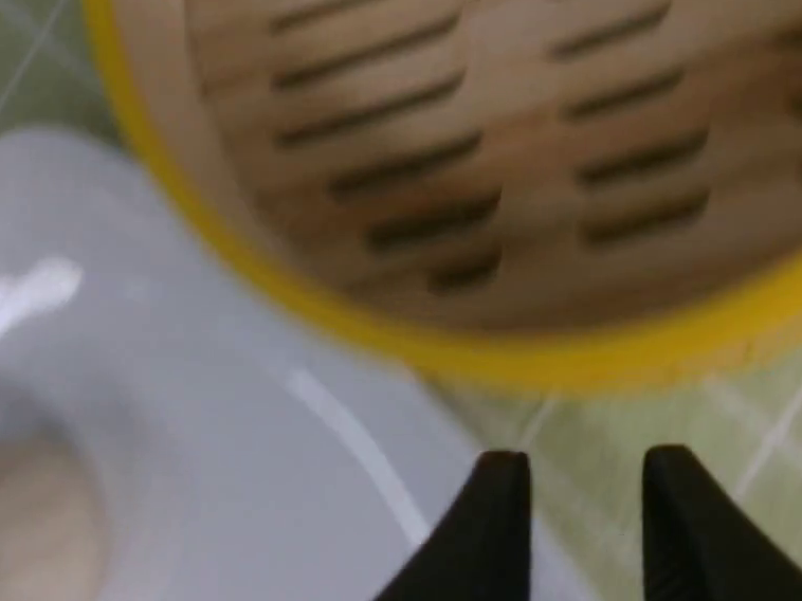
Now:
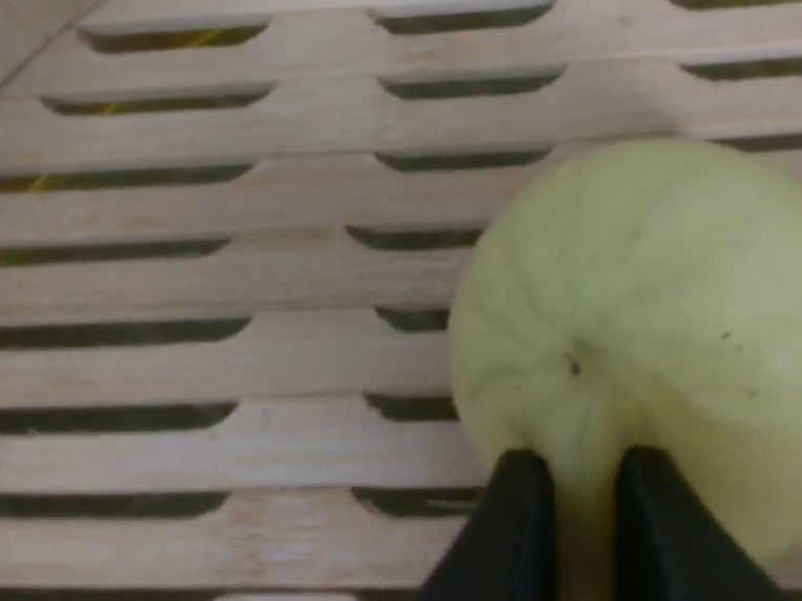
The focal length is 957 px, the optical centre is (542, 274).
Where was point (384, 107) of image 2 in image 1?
out of view
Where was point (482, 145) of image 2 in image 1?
out of view
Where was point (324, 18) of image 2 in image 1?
out of view
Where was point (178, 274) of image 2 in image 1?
out of view
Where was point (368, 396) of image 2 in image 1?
out of view
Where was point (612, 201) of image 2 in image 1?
out of view
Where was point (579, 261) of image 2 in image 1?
out of view
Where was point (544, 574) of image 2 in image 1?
on the gripper
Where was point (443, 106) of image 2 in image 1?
out of view
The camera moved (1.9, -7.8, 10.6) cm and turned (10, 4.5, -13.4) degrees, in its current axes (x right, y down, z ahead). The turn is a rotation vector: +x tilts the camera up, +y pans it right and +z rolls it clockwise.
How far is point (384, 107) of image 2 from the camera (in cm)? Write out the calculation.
Same point in image 1: out of view, so can't triangulate
Depth by eye ~ 16.7 cm
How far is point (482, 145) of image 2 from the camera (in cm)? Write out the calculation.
Same point in image 1: out of view, so can't triangulate
Depth by eye ~ 16.2 cm
